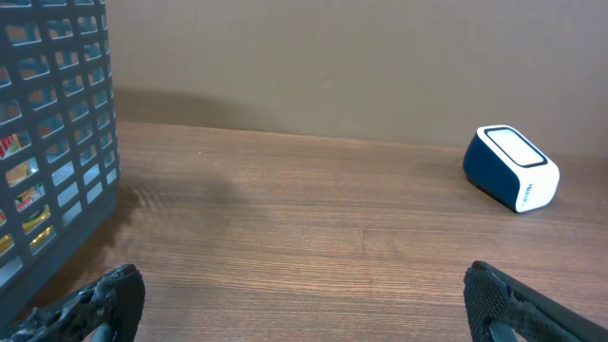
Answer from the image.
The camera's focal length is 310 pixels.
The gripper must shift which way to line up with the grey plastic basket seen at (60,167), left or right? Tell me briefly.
My answer: left.
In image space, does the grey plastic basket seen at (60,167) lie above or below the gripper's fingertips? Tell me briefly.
The grey plastic basket seen at (60,167) appears above the gripper's fingertips in the 2D image.
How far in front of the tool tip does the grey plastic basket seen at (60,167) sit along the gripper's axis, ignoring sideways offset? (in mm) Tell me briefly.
163 millimeters along the approach axis.
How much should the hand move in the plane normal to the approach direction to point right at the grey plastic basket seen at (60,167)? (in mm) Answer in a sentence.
The gripper should go 207 millimeters left and 39 millimeters down.
